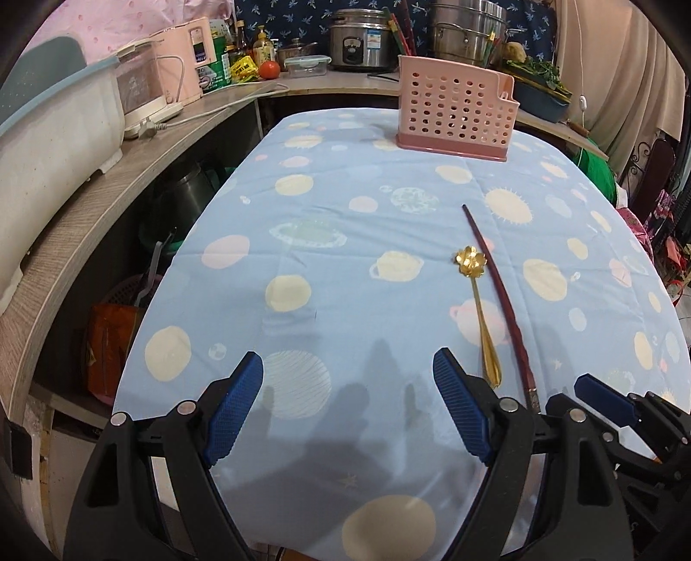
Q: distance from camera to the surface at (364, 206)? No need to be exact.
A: I'd say 10 inches.
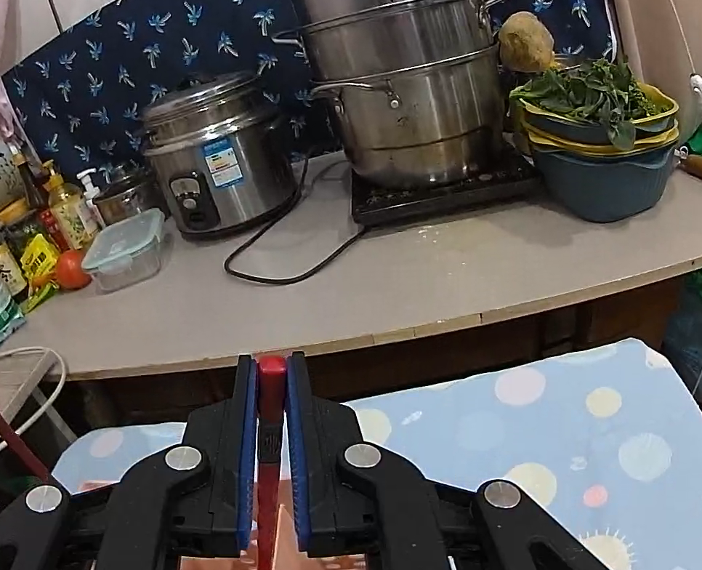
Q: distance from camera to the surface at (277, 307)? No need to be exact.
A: I'd say 22 inches.
